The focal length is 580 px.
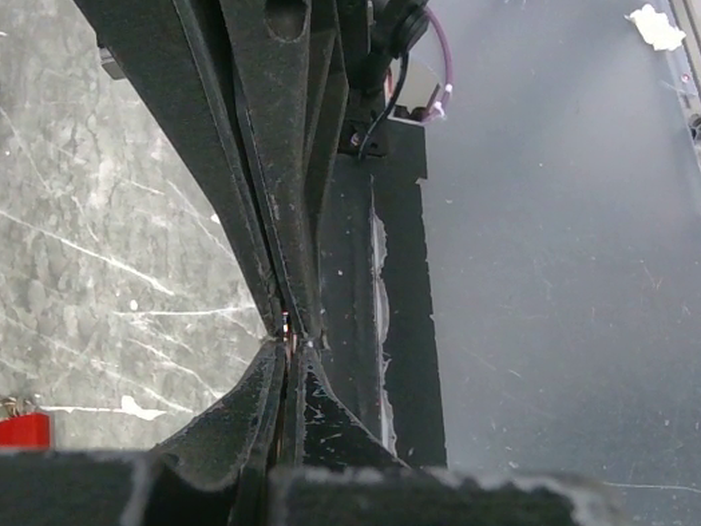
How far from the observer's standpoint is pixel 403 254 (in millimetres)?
548

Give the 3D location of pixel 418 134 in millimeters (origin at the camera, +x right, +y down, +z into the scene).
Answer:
(70, -134, 616)

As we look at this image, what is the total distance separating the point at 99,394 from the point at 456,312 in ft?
1.03

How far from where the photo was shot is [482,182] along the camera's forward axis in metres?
0.62

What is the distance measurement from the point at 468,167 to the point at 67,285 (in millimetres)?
407

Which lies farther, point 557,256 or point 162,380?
point 557,256

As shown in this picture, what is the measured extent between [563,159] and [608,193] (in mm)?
63

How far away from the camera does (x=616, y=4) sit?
83.7cm

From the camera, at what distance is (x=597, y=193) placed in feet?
2.19

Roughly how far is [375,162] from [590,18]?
1.425 feet

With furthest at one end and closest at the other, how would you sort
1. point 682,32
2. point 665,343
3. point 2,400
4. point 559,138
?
point 682,32 → point 559,138 → point 665,343 → point 2,400

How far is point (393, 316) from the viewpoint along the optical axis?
517mm

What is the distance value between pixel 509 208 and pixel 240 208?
1.708 ft

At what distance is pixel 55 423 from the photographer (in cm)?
39.9

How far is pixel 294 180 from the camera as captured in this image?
129mm

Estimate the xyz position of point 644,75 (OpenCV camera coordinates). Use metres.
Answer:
(0.384, -0.245, 0.788)

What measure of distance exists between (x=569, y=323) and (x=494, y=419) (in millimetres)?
137

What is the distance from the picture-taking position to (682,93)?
2.622ft

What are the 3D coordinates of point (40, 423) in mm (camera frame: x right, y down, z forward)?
(-211, 109, 375)

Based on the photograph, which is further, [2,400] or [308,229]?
[2,400]

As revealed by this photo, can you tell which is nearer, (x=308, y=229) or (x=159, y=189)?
(x=308, y=229)

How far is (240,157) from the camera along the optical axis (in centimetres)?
12.6

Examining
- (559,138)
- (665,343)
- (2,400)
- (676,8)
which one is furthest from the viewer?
(676,8)
